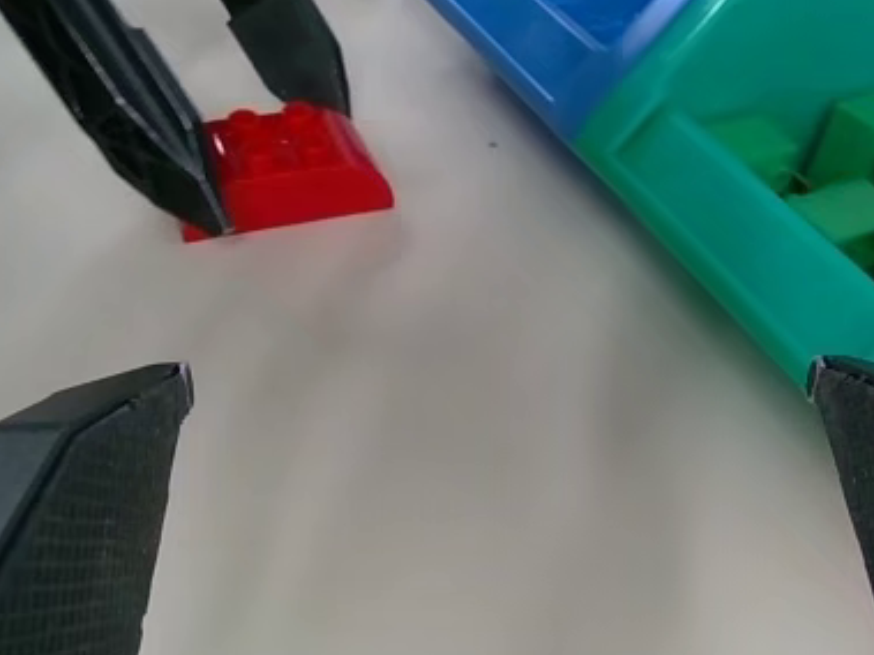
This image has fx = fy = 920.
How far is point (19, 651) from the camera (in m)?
0.062
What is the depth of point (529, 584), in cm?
18.7
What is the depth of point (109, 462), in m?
0.078
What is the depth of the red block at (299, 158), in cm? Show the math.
True size ≈ 3.4 cm
Opposite edges: (291, 104), (310, 220)
Size in the image = sqrt((310 - 291)^2 + (220 - 104)^2) = 118 px
Distance = focal length * true size / size in the image = 920 * 3.4 / 118 = 26.5 cm
